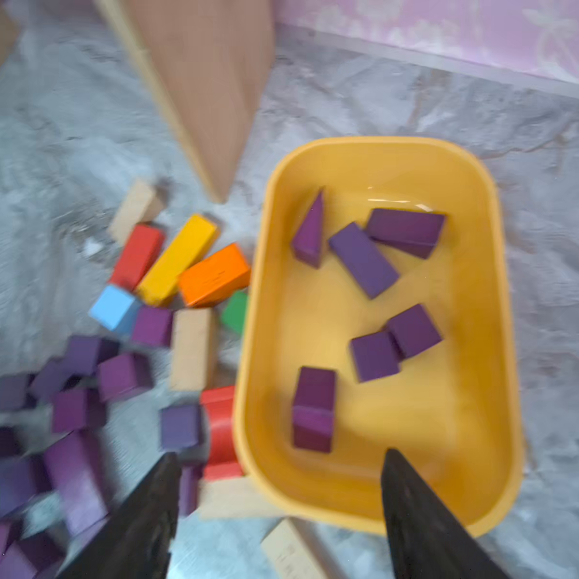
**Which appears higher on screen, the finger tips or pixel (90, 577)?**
the finger tips

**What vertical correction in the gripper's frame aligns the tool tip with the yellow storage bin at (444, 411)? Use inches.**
down 3.9 inches

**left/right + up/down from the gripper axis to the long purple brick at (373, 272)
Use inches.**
right 3.1 inches, then down 0.9 inches

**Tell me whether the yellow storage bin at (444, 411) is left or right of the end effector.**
right

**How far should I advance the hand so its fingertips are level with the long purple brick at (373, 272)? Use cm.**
~18.2 centimetres

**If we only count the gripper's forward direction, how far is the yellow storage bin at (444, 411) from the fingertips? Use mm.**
~116 millimetres

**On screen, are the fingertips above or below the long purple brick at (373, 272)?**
below

